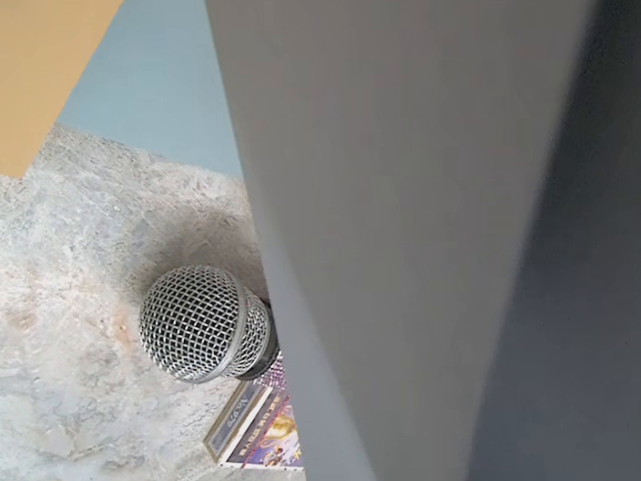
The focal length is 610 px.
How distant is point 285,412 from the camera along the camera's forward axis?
36.8 cm

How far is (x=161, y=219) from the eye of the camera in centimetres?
28.7

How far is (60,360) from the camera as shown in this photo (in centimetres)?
29.5

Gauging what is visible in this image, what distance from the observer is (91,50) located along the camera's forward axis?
0.776 ft

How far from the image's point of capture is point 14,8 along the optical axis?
221mm

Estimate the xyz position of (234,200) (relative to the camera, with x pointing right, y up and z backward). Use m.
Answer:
(-0.038, 0.017, -0.303)

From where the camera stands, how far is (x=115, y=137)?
0.259 metres

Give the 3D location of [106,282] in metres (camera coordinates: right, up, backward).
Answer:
(-0.089, -0.018, -0.288)

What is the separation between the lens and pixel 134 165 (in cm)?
26.9

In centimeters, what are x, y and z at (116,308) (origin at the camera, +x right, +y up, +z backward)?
(-8.8, -2.9, -29.8)

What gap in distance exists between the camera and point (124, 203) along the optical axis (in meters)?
0.275

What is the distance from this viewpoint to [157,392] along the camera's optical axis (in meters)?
0.335
